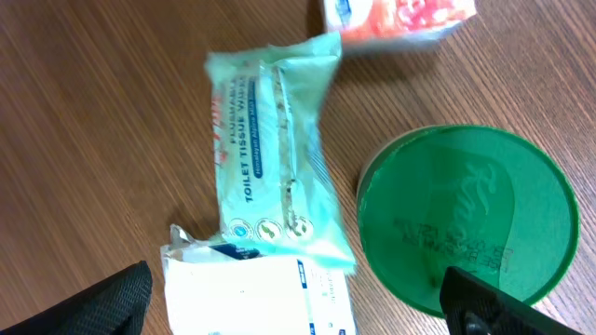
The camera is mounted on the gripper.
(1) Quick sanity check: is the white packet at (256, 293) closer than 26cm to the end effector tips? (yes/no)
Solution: Yes.
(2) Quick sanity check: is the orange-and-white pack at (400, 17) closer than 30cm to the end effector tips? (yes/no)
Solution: Yes.
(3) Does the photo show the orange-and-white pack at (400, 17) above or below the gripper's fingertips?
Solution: Above.
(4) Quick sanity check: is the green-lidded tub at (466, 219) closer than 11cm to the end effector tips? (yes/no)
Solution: Yes.
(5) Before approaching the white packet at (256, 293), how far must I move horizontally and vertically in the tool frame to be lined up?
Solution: Left: 2.5cm / down: 8.0cm.
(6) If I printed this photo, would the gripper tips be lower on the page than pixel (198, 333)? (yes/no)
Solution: No.
